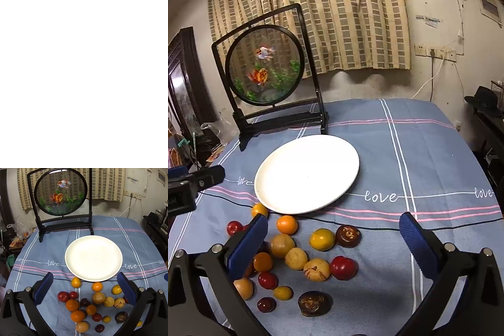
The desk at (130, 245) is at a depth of 15.7 inches.
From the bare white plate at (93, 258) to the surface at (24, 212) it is 54.1 inches.
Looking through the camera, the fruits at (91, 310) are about 7.9 inches away.
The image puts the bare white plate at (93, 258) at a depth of 14.1 inches.
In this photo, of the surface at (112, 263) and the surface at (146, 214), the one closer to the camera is the surface at (112, 263).
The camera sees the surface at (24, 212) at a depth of 36.5 inches.
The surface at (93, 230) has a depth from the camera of 20.1 inches.
